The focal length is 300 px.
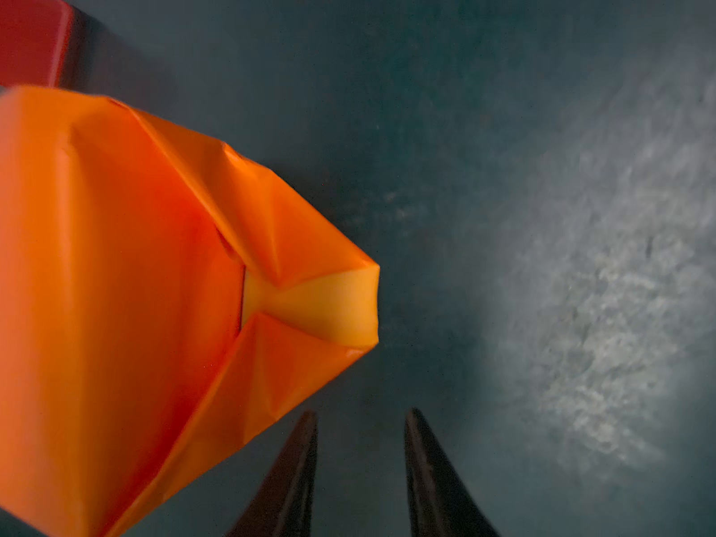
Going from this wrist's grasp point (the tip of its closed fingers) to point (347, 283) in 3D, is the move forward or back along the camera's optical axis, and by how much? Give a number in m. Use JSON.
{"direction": "forward", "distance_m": 0.036}

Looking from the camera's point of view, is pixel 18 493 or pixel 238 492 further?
pixel 238 492

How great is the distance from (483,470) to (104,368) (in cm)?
14.4

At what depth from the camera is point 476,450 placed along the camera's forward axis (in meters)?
0.128

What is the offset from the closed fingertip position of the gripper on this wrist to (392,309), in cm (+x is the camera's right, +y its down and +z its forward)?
(1.5, -3.1, 3.9)

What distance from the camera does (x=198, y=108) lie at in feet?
0.524

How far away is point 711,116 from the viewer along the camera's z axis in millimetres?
93

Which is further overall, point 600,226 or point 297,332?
point 297,332

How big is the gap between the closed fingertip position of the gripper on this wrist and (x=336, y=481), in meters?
0.077

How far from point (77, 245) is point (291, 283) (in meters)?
0.072

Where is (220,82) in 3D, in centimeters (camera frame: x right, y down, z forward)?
(-7.1, -9.0, 15.3)

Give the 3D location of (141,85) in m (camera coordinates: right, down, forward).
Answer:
(-0.125, -0.099, 0.171)

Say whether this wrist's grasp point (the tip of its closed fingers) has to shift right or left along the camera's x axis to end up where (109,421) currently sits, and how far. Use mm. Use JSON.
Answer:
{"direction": "left", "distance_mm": 75}

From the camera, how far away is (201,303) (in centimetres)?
12.7

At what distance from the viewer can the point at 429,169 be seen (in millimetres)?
123

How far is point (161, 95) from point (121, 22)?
0.173 ft

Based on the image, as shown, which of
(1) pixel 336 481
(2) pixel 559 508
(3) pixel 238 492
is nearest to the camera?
(2) pixel 559 508

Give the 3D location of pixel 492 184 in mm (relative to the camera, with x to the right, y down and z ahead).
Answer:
(53, -31, 116)

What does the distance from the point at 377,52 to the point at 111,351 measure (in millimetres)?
142

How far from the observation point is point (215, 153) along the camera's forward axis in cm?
11.3

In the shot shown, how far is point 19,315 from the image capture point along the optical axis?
0.280 feet

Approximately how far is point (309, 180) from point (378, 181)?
0.034m

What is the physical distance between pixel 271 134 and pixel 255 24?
5.0 cm

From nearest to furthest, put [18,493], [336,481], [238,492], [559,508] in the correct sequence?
[18,493] → [559,508] → [336,481] → [238,492]

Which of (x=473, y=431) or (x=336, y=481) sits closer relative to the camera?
(x=473, y=431)

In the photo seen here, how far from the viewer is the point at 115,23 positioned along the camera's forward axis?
0.571 feet

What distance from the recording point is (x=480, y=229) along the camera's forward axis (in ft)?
0.390
